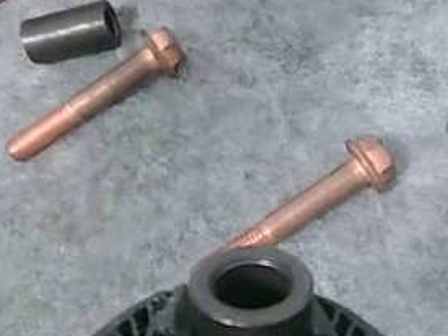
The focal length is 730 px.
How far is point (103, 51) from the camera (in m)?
0.29
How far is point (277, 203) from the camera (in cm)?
25.3
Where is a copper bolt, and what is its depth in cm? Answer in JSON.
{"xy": [160, 56], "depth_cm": 26.7}
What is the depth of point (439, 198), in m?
0.24
